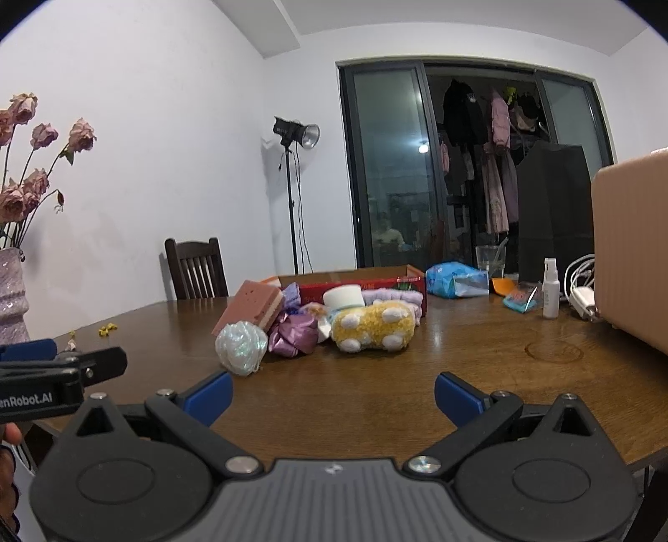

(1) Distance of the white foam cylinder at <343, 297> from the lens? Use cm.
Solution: I'd estimate 45.3 cm.
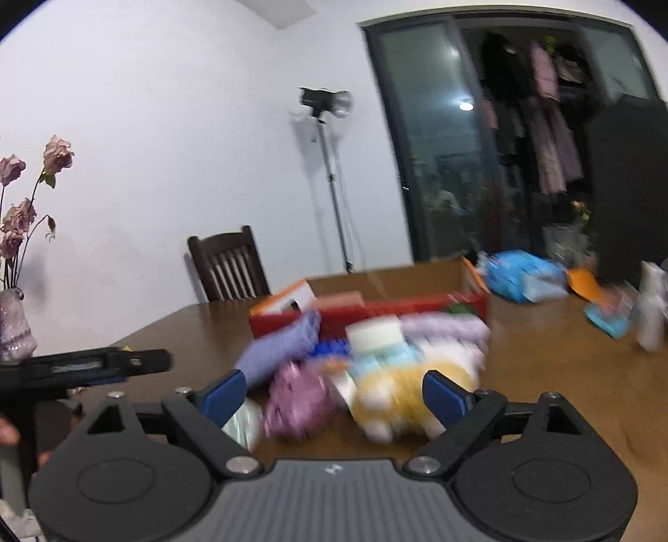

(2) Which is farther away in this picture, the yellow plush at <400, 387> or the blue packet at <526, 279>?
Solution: The blue packet is further away.
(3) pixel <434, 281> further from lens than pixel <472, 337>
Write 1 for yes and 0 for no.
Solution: 1
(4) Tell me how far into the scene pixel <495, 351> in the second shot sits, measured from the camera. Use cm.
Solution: It's roughly 32.6 cm from the lens.
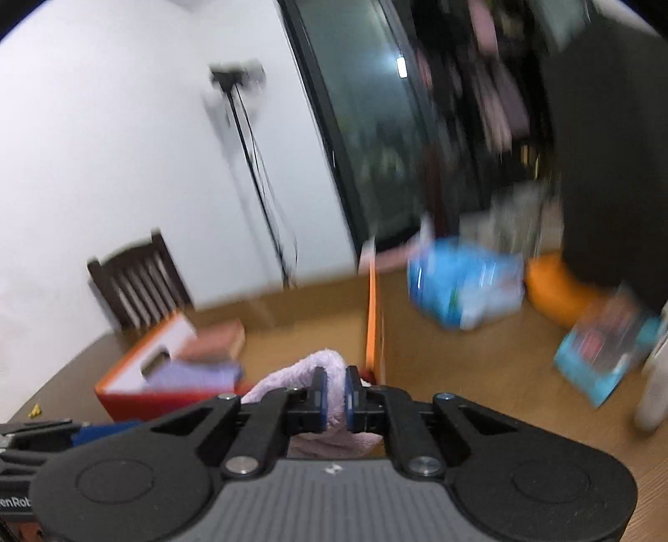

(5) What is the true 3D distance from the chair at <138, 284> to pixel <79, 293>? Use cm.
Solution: They're about 23.2 cm apart.
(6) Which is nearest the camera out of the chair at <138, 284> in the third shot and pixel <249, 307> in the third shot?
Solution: Pretty sure it's pixel <249, 307> in the third shot.
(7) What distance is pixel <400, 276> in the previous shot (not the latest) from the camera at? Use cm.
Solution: 57.0 cm from the camera.
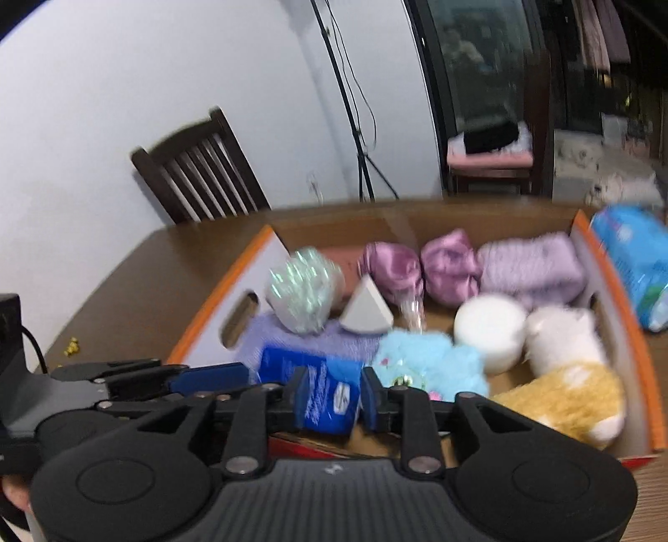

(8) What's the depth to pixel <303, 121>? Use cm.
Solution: Close to 134.6 cm.
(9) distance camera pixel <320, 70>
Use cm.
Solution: Looks like 131.3 cm.
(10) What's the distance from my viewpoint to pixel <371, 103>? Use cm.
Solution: 135.8 cm.
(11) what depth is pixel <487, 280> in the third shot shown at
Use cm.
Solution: 31.0 cm.
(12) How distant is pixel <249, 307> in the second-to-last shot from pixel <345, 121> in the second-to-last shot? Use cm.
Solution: My estimate is 161.4 cm.
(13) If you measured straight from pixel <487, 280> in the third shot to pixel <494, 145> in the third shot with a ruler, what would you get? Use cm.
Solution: I get 277.8 cm.
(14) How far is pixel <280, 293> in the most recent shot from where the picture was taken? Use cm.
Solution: It's 24.8 cm away.
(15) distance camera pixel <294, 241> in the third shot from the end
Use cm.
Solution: Roughly 175.9 cm from the viewpoint.
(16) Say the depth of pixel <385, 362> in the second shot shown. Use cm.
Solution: It's roughly 29.1 cm from the lens.
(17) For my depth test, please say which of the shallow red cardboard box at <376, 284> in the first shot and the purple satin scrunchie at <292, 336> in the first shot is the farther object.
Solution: The more distant is the shallow red cardboard box.
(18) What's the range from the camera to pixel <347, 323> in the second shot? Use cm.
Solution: Roughly 38.2 cm from the viewpoint.
